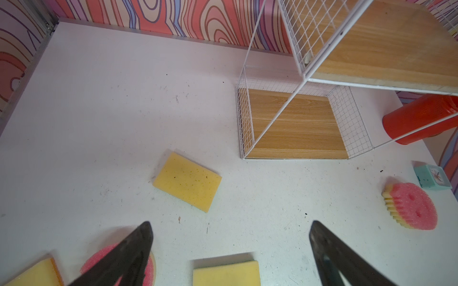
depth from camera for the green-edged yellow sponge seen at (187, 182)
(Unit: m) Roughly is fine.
About 0.31 metres.

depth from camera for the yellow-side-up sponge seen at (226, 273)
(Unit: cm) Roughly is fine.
Around 27 centimetres.

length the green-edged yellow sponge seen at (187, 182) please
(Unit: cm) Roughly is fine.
Probably 13 centimetres.

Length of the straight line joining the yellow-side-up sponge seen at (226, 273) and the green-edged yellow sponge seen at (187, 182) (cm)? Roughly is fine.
About 16 centimetres, straight-line.

